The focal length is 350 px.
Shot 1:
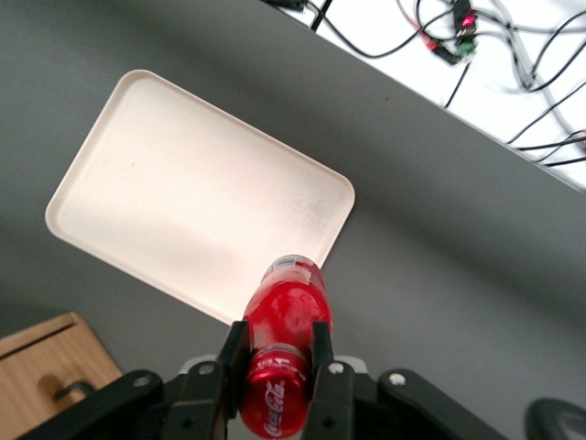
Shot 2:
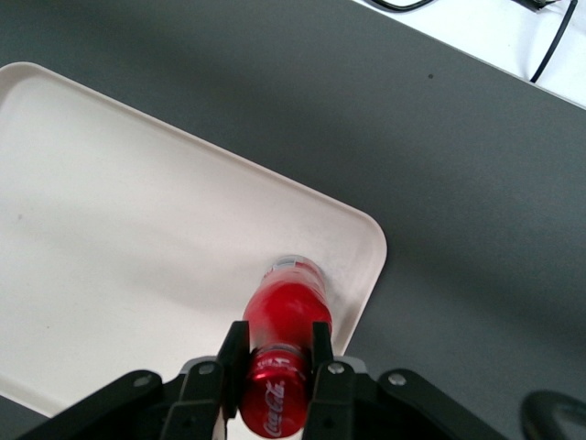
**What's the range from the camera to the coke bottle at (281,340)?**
About 14.5 centimetres.

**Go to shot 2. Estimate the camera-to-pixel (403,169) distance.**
31.5 centimetres or so.

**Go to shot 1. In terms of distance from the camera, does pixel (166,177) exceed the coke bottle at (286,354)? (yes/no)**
yes

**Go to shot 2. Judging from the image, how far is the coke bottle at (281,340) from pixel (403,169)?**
My estimate is 21.9 centimetres.

